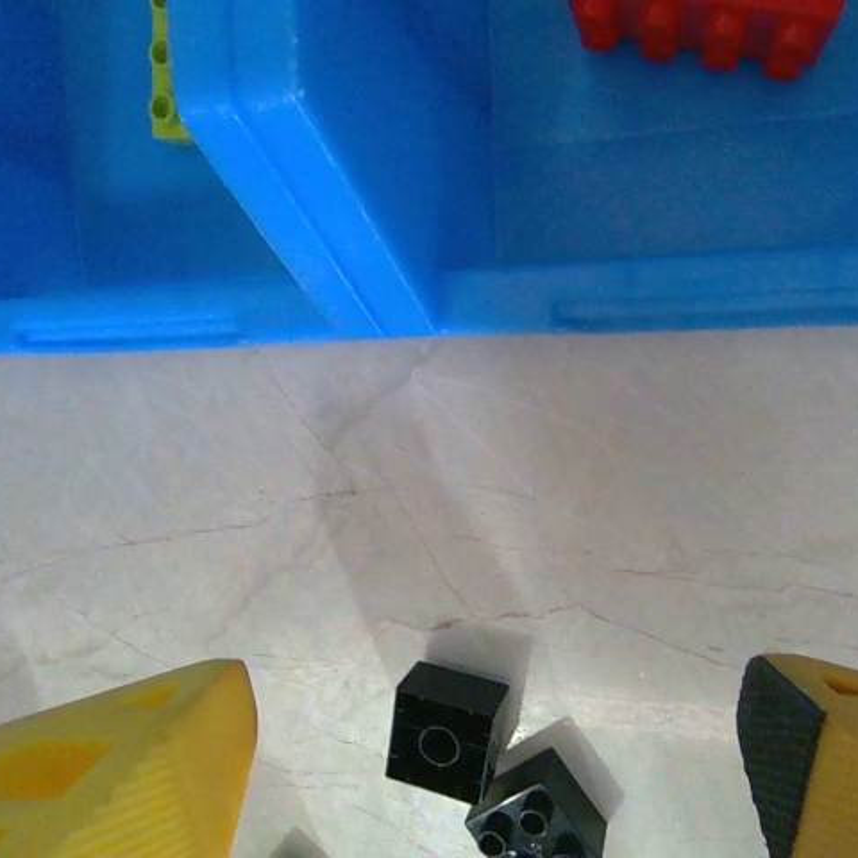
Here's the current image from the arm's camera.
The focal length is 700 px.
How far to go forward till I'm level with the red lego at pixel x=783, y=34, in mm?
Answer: Roughly 116 mm
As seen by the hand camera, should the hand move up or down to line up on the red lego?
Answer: Up
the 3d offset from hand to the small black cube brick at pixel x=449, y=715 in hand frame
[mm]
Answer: Left 13 mm, then down 98 mm, then forward 84 mm
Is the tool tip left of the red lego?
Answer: Yes
